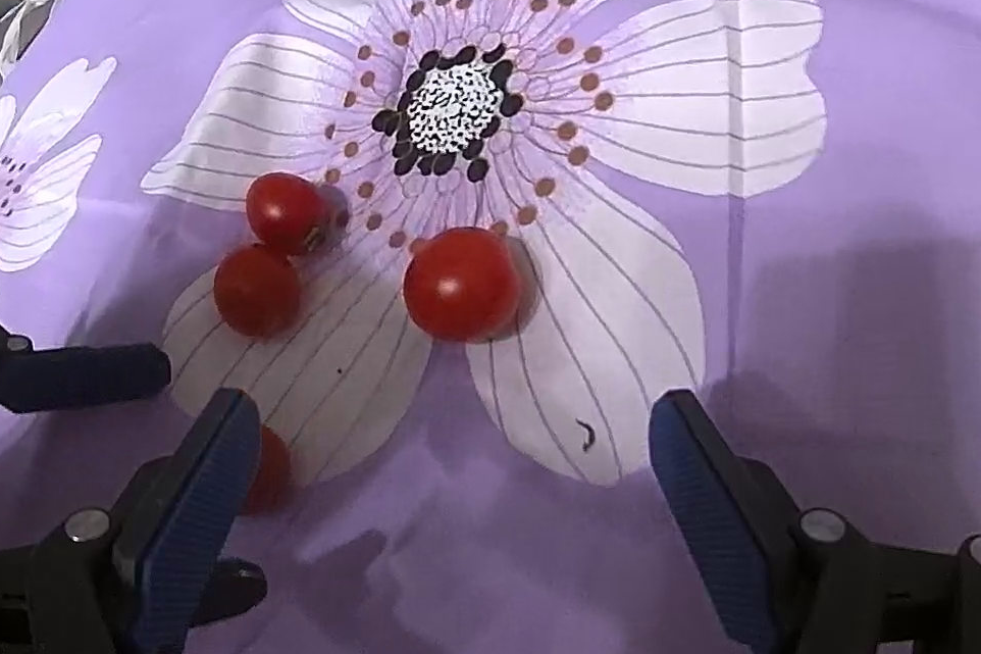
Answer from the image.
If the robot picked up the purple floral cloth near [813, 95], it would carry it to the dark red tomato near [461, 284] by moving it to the left in the frame.
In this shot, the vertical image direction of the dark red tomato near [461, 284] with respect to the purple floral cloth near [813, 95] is down.
